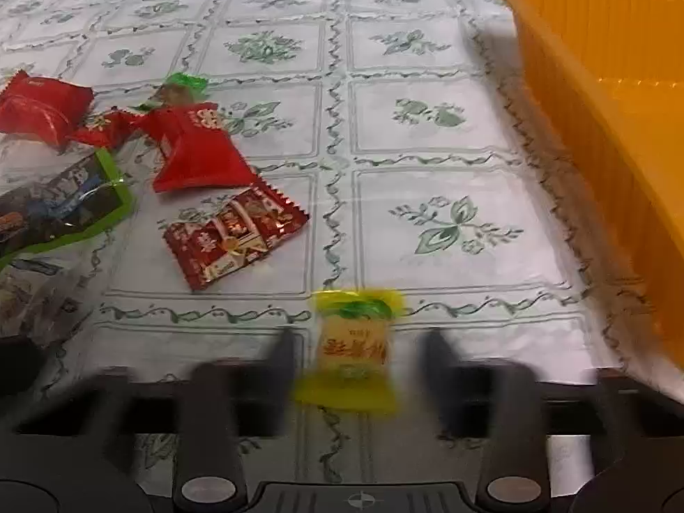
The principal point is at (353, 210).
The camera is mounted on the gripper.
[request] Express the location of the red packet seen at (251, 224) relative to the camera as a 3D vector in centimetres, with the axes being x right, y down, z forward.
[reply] (-4.3, 0.4, 20.4)
